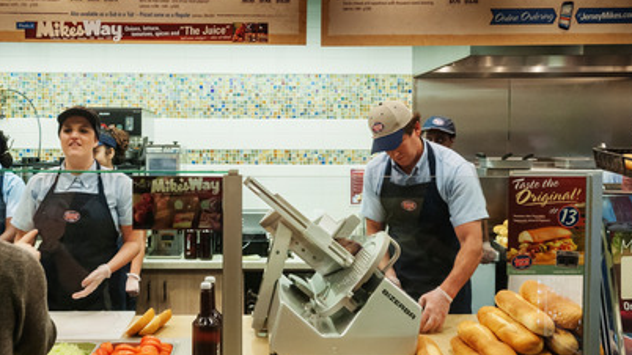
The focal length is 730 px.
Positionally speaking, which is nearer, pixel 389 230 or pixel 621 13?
pixel 389 230

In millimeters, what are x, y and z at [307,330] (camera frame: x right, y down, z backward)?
(-27, 452, -2148)

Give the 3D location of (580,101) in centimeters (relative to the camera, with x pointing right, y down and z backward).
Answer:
(209, -60, -610)

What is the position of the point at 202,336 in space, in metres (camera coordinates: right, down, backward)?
(-0.31, 0.44, -1.98)

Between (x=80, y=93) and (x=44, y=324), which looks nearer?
(x=44, y=324)

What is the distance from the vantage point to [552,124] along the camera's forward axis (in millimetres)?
6090

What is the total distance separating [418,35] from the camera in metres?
3.13

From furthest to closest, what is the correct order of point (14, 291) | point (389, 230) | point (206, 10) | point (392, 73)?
point (392, 73) > point (206, 10) > point (389, 230) > point (14, 291)

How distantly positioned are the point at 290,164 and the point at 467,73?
1.54 m

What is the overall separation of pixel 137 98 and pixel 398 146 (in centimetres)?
311

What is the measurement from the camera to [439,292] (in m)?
2.64

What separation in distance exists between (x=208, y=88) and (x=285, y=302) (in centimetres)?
388

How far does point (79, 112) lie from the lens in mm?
3574

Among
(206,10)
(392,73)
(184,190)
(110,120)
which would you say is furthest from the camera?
(392,73)

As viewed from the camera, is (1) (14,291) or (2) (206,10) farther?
(2) (206,10)

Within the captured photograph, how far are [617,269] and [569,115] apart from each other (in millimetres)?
4290

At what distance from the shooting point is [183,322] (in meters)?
2.70

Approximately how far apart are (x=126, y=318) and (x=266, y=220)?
2.63 feet

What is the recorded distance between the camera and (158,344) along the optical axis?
225cm

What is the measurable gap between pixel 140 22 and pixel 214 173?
130 centimetres

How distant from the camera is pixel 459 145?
605 centimetres

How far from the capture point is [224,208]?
1.95 meters

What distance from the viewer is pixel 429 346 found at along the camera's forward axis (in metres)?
2.24
